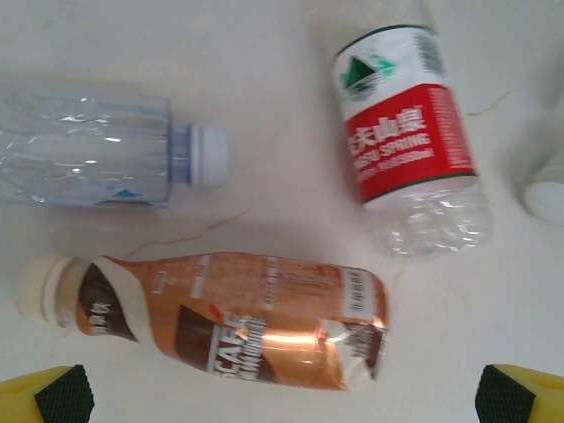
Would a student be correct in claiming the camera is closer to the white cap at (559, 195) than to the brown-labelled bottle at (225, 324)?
no
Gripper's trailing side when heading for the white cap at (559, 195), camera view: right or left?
left
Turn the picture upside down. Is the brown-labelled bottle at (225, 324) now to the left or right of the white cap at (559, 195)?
right
